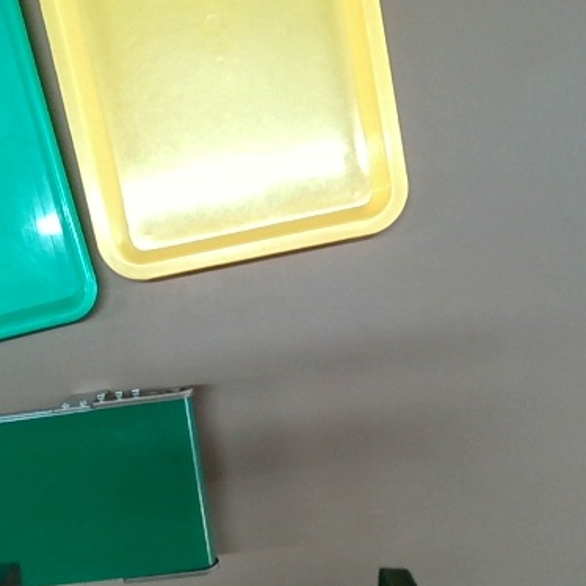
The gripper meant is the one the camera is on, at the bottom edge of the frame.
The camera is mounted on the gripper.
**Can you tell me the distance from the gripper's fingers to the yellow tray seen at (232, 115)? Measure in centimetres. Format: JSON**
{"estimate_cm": 44.7}

